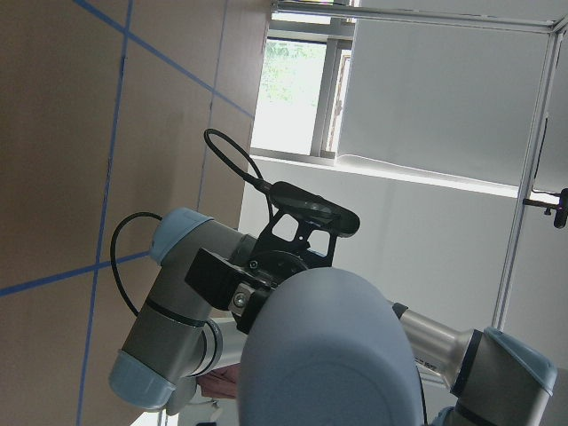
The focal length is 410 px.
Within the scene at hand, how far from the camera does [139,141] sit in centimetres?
77.8

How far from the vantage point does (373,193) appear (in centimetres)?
249.5

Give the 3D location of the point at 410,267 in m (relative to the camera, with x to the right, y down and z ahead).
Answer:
(0.765, 0.320, 2.494)

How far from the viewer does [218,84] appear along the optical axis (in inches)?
42.80

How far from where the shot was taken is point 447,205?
7.915ft

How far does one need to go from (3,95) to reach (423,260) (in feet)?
7.701

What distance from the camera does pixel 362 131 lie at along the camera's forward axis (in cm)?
246.3

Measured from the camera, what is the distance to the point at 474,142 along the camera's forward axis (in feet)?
7.685

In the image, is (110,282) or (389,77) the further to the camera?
(389,77)

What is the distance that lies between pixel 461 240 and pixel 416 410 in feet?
7.955

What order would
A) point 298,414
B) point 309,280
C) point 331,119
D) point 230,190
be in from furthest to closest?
1. point 331,119
2. point 230,190
3. point 309,280
4. point 298,414

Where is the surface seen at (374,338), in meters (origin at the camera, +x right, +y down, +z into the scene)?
(0.047, 0.063, 0.211)

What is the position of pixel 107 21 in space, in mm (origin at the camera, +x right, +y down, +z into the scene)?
(-271, -297, 632)

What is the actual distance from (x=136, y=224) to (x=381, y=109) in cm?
194.1

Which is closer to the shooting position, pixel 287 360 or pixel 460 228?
pixel 287 360

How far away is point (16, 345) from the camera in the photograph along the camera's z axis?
56.8 cm

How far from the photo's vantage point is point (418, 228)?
2.460 meters

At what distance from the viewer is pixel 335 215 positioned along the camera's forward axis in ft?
1.227

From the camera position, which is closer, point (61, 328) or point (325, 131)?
point (61, 328)

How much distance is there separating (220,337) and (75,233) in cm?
30.9

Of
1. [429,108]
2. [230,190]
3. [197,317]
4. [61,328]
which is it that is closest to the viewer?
[197,317]

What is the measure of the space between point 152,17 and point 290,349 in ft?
2.383

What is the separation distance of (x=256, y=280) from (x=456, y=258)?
2376 millimetres
